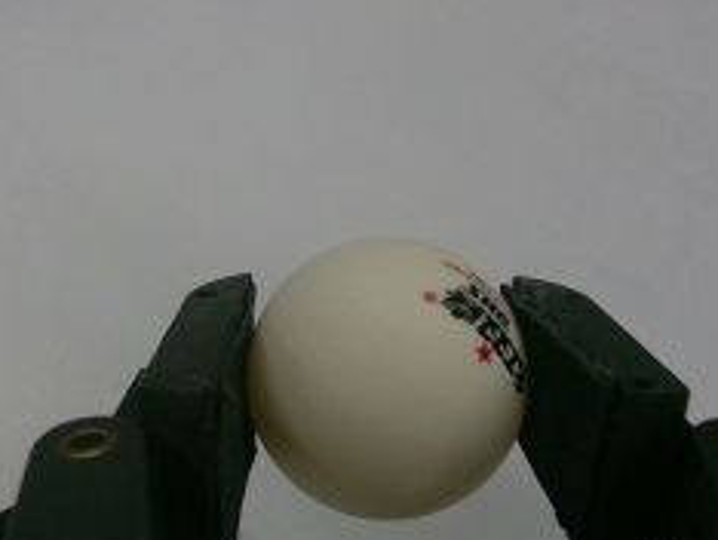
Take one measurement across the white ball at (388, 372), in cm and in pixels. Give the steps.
Physical size ≈ 3.6 cm
Opposite edges: (388, 240), (388, 516)
Size in pixels = 516 - 240 = 276 px
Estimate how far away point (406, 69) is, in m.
0.252
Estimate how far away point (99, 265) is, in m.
0.188
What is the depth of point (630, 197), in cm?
23.5
